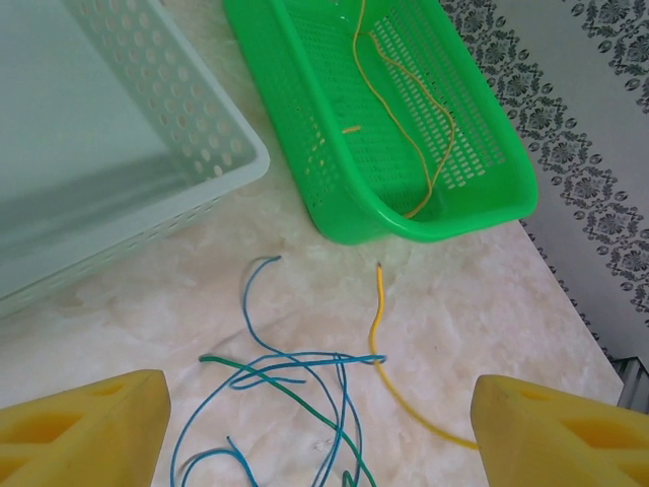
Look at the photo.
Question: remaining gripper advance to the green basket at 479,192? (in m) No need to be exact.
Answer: about 0.35 metres

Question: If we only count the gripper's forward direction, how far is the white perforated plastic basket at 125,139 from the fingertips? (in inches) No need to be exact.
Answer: about 9 inches

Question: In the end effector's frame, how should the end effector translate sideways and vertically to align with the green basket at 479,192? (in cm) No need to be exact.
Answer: 17 centimetres right and 7 centimetres down

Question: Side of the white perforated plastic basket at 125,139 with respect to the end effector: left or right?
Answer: left

